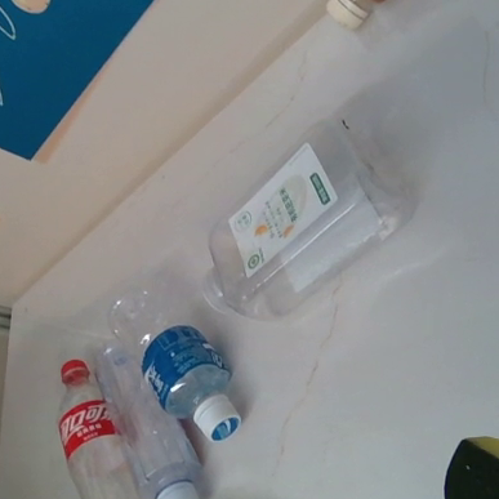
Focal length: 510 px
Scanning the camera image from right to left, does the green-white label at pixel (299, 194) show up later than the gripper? No
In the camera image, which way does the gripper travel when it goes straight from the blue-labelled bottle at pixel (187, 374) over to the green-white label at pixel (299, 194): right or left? Right
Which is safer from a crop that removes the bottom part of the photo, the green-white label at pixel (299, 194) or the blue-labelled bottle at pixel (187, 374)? The green-white label
